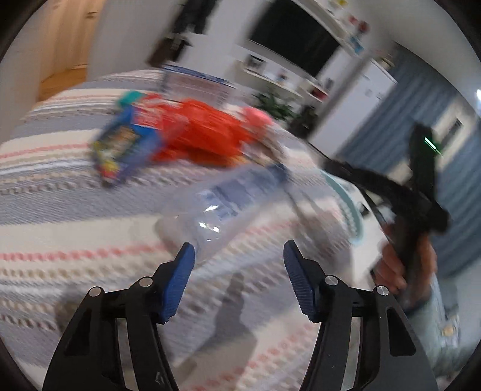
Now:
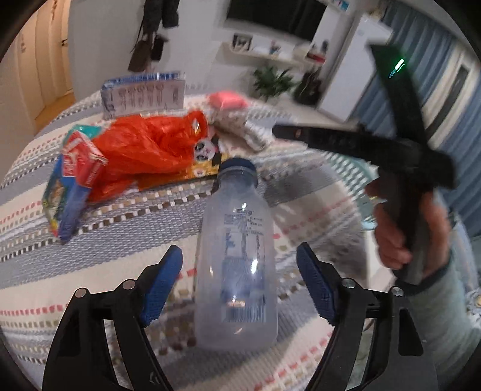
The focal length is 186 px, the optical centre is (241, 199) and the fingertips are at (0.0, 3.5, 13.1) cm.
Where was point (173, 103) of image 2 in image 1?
[217, 106]
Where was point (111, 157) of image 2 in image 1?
[190, 126]
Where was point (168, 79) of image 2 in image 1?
[219, 82]
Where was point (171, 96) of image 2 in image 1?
[218, 100]
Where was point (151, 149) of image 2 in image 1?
[224, 132]
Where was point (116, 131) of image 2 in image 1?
[196, 108]
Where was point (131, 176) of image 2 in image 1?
[188, 149]
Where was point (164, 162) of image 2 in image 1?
[228, 147]
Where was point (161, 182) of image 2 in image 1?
[211, 161]
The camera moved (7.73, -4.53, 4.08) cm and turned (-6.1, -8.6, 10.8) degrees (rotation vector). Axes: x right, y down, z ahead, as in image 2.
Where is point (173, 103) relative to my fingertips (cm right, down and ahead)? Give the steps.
Same point in image 1: (217, 106)
Lens distortion: too large to triangulate
Depth ≈ 26.2 cm
Right of the camera ≈ -11.2 cm
Down from the camera ≈ -15.8 cm
Offset = (right, down, depth) - fingertips = (-11.2, -15.8, 26.2) - (0.0, 3.5, 13.1) = (-11.2, -19.3, 13.1) cm
Between the fingers? no
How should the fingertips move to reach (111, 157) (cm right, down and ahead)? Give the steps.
Same point in image 1: (190, 126)
Lens distortion: too large to triangulate
Depth ≈ 14.2 cm
Right of the camera ≈ -12.4 cm
Down from the camera ≈ -4.0 cm
Offset = (right, down, depth) - fingertips = (-12.4, -4.0, 14.2) - (0.0, 3.5, 13.1) = (-12.4, -7.5, 1.1) cm
Between the fingers? no
